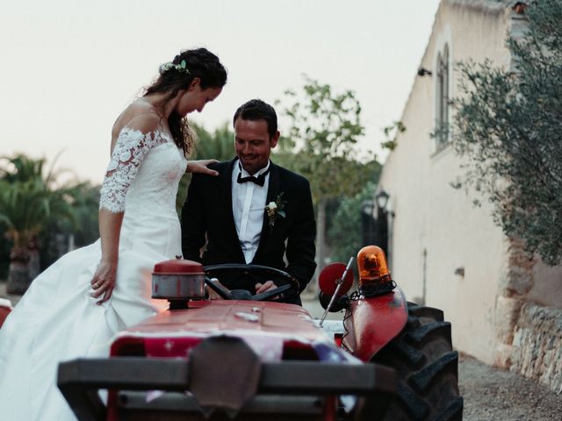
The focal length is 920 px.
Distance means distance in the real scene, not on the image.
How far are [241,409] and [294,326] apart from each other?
1.66ft

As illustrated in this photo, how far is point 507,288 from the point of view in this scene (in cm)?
1168

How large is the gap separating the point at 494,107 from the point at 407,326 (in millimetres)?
5908

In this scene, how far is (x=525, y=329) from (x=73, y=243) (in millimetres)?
35429

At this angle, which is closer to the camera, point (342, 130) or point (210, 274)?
point (210, 274)

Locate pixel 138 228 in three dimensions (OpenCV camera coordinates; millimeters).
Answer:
(-715, 90, 4613)

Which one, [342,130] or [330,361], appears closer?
[330,361]

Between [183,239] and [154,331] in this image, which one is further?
[183,239]

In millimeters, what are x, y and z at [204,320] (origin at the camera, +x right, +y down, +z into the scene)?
(-274, 393, 3287)

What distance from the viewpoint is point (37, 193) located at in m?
23.6

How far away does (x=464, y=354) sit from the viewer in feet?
45.1

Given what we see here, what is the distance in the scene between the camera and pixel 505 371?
1134 centimetres

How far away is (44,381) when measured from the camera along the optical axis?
13.7 ft

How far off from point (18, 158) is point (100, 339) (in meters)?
21.9

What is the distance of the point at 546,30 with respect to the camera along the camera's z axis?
924cm

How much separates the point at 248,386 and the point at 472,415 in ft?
21.7

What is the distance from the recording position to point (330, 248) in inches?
2020

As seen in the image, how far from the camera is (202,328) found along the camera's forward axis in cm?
313

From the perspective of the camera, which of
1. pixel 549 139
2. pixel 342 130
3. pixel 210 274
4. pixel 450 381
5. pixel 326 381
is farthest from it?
pixel 342 130

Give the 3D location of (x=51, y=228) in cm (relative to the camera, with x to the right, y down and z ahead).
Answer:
(-831, 65, 3334)

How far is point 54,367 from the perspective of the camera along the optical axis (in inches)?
166

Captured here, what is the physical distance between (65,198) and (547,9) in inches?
708

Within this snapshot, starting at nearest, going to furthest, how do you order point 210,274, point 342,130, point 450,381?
point 450,381, point 210,274, point 342,130
